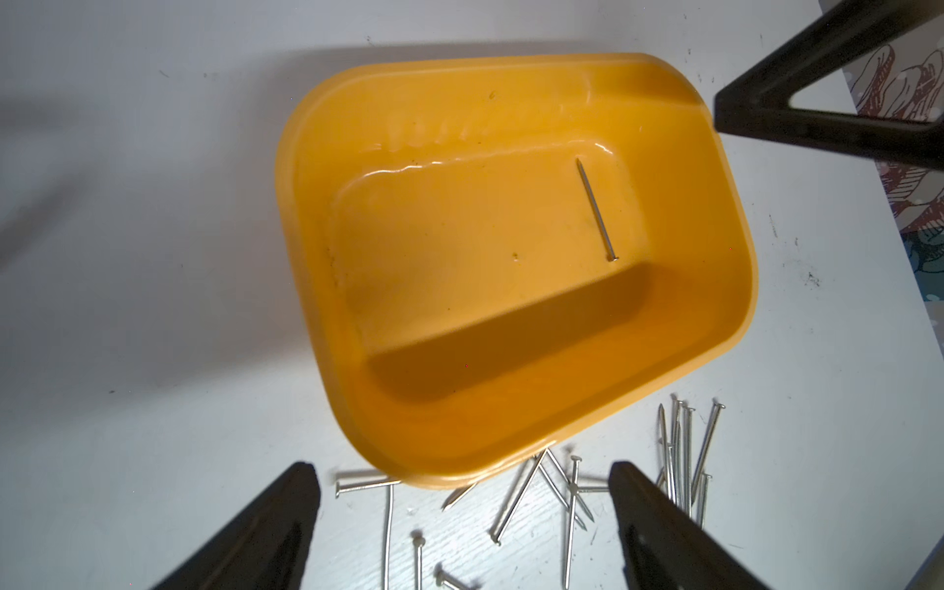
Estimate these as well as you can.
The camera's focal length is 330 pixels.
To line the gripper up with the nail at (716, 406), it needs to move 0.196 m right.
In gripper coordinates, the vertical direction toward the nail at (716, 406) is down.
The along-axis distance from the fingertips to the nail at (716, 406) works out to 0.131 m.
